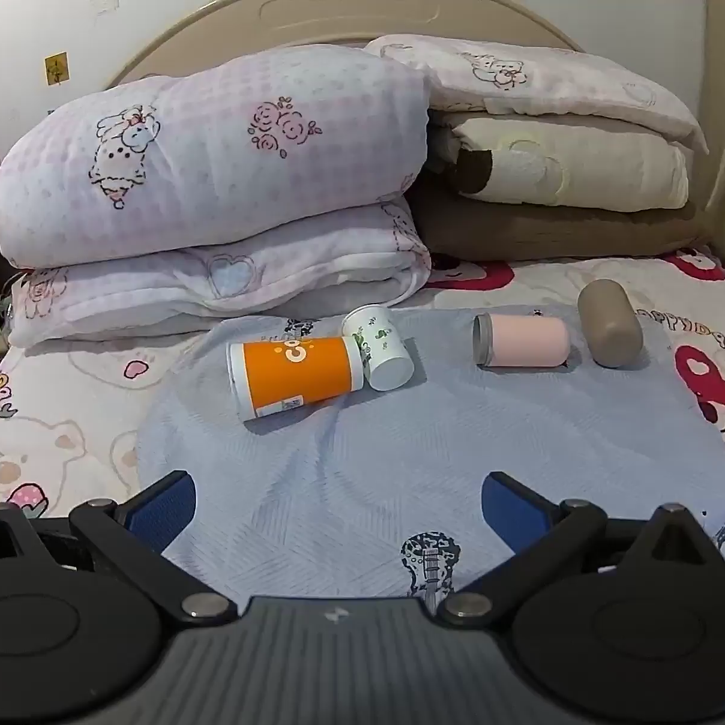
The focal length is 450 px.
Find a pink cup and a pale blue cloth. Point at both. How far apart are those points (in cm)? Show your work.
Pink cup: pixel (521, 341), depth ≈ 47.2 cm
Pale blue cloth: pixel (359, 475), depth ≈ 41.8 cm
Offset across the image ≈ 22.8 cm
Depth offset = 47.2 - 41.8 = 5.4 cm
Distance = √(offset across the image² + depth offset²) = √(22.8² + 5.4²) = 23.4 cm
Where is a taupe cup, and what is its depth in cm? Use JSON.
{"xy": [609, 332], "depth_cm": 46.0}
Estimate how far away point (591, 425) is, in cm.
42.9
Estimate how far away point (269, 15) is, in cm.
75.0
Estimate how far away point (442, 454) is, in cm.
42.6
